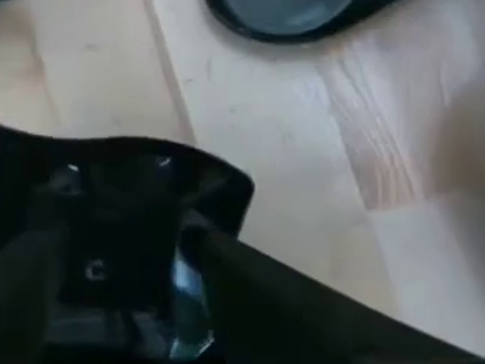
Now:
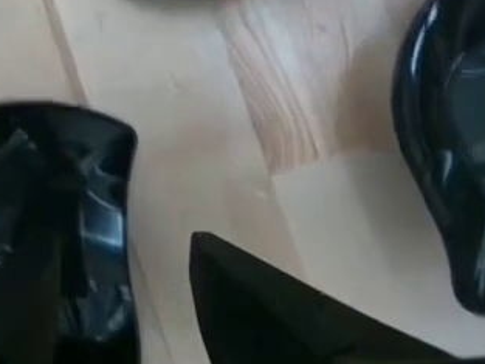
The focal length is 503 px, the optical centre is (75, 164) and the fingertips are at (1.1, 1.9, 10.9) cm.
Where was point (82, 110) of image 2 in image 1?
[197, 151]
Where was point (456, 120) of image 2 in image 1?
out of view
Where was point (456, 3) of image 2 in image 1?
out of view
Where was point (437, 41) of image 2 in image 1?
out of view
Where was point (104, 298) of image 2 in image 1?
[195, 323]
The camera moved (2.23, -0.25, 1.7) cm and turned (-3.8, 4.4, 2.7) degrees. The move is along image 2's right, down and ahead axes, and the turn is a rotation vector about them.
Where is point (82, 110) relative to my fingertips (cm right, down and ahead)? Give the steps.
In image 1: (197, 151)
Lens distortion: small
Corrected for the turn = (197, 151) rotated by (3.8, -4.4, -2.7) degrees = (156, 113)
Disparity in x = 156 - 82 = 74 px
Pixels from centre = 156 - 75 = 81 px
Depth = (focal length * move right - pixels from centre * move ahead) / disparity = (503 * 2.23 - 81 * 1.7) / 74 = (1121.69 - 137.7) / 74 = 983.99 / 74 = 13.3 cm
Right of the camera = (x - centre x) * depth / focal length = (82 - 75) * 13.3 / 503 = 0.2 cm
Down from the camera = (y - centre y) * depth / focal length = (110 - 164) * 13.3 / 503 = -1.4 cm
Offset = (right, down, depth) - fingertips = (0.2, -1.4, 13.3) - (1.1, 1.9, 10.9) = (-0.9, -3.3, 2.4) cm
Between the fingers? no
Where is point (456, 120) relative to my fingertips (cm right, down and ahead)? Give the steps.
In image 1: out of view, so can't triangulate
Depth ≈ 10.7 cm
Right of the camera = (x - centre x) * depth / focal length = (456 - 75) * 10.7 / 503 = 8.1 cm
Down from the camera = (y - centre y) * depth / focal length = (120 - 164) * 10.7 / 503 = -0.9 cm
Offset = (right, down, depth) - fingertips = (8.1, -0.9, 10.7) - (1.1, 1.9, 10.9) = (7.0, -2.8, -0.2) cm
Between the fingers? no
